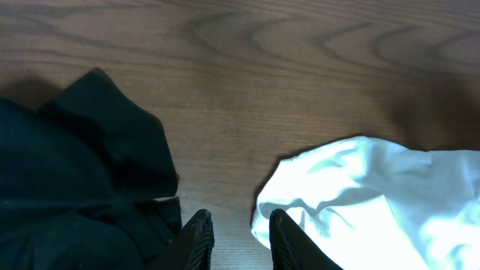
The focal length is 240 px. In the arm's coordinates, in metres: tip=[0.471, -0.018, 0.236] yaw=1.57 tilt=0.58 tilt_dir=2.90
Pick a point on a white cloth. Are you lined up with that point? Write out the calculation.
White cloth: at (379, 198)
Spot straight below the gripper: (213, 178)
Gap right in the picture ~ 0.236 m
Gap up in the picture ~ -0.028 m
Picture right, in the arm's axes = (cos(yaw), sin(yaw)) = (cos(1.57), sin(1.57)) = (0.001, 1.000)
Picture up, in the arm's axes = (-sin(yaw), cos(yaw)) = (-1.000, 0.001)
Move = gap right * picture right + gap up * picture up = 0.236 * (0.001, 1.000) + (-0.028) * (-1.000, 0.001) = (0.028, 0.236) m
Goal = tip + move = (0.471, -0.018) + (0.028, 0.236) = (0.499, 0.218) m
Length of the move = sqrt(0.028**2 + 0.236**2) = 0.238 m
Lined up (within 0.02 m)? 0.238 >= 0.02, so no
